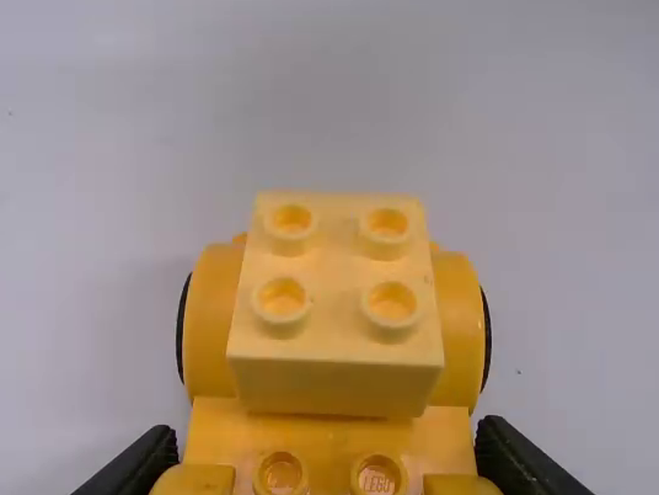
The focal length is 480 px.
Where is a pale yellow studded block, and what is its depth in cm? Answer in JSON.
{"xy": [337, 335], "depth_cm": 7.3}
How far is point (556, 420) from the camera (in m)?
0.108
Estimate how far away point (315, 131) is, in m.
0.165
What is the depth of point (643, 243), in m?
0.140
